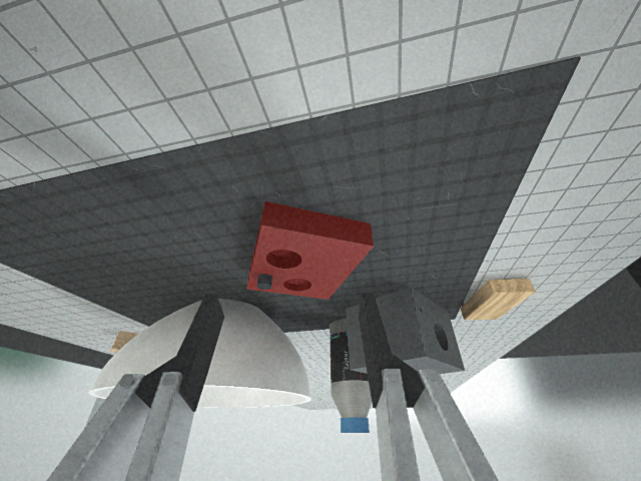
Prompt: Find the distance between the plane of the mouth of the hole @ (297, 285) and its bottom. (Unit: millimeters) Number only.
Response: 6

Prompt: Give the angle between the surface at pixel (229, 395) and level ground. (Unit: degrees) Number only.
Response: 78

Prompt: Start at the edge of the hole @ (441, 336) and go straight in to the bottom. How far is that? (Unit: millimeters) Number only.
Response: 9

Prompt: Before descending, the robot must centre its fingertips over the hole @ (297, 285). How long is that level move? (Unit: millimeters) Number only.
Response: 59

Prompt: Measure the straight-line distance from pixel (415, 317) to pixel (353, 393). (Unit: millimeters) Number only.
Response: 112

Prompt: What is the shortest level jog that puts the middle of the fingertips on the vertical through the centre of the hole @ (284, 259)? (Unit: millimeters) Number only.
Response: 23

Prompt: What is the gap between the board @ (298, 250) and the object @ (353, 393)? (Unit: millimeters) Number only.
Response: 104

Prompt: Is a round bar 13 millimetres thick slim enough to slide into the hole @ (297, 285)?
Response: Yes

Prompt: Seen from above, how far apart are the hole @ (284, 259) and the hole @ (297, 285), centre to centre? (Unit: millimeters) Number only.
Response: 39

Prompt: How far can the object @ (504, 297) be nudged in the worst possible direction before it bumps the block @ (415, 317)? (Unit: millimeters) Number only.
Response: 13

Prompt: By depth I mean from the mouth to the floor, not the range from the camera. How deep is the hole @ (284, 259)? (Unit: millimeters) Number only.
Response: 9

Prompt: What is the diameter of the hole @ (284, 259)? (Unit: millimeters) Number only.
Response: 24

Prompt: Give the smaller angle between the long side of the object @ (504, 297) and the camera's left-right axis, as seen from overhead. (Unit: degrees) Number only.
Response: 87

